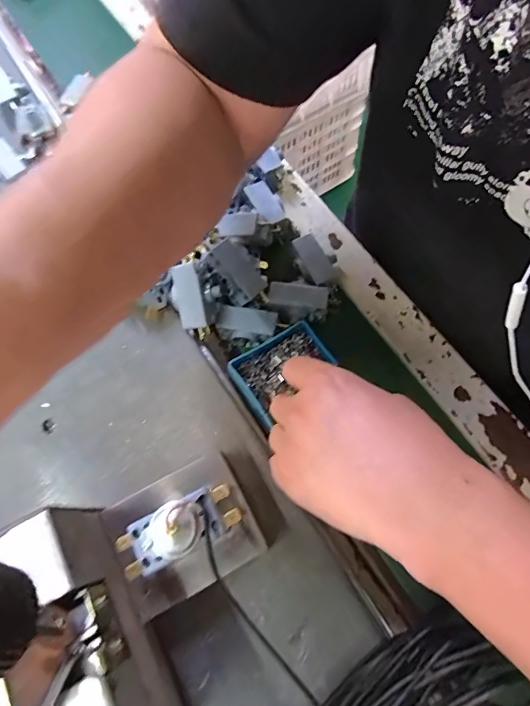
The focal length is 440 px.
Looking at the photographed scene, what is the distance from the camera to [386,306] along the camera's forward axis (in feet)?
1.173

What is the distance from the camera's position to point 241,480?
287 millimetres

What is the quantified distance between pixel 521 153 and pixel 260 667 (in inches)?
12.28

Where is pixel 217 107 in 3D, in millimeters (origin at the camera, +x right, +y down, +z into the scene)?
(-25, -130, 231)

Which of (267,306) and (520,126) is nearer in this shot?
(520,126)

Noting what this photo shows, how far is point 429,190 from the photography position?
0.334 m

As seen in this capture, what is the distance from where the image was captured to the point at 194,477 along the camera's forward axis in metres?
0.266

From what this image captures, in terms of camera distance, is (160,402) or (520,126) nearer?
(520,126)

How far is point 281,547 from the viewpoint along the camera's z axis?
26.8 cm

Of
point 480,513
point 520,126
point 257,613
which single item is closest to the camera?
point 480,513

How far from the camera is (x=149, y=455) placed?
0.289m

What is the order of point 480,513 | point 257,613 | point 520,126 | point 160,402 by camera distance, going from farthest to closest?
point 160,402 → point 257,613 → point 520,126 → point 480,513

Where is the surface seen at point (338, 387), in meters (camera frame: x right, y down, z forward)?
(0.039, 0.018, 0.233)

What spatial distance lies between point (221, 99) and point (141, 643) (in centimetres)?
29.4

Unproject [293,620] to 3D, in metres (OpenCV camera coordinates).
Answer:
(0.017, 0.158, 0.257)

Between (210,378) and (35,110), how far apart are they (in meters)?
0.288

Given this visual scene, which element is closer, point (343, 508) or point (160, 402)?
point (343, 508)

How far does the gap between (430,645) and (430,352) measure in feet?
0.642

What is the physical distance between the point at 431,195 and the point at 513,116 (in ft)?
0.430

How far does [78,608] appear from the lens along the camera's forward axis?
0.204 meters

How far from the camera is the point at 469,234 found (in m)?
0.335

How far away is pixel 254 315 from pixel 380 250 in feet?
0.405

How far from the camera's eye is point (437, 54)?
222 mm
